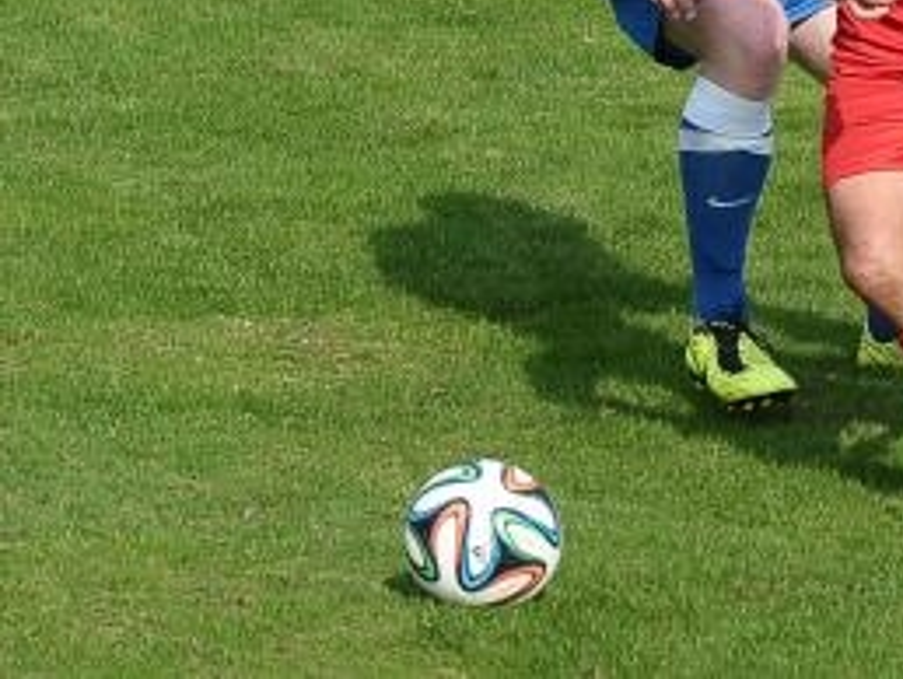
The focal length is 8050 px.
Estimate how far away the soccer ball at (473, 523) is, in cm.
1600.0
